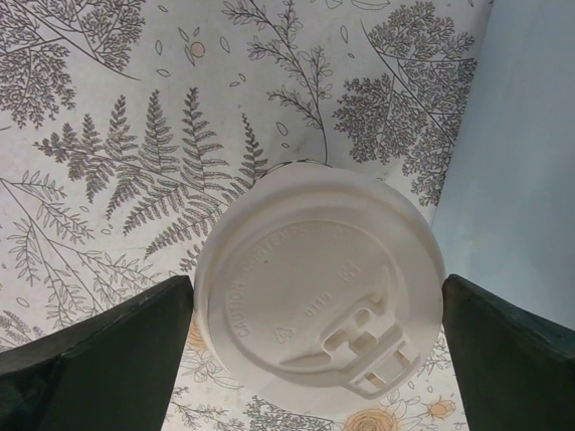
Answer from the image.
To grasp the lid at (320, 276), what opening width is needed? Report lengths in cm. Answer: 8.6 cm
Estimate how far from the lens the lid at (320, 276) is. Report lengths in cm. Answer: 14.4 cm
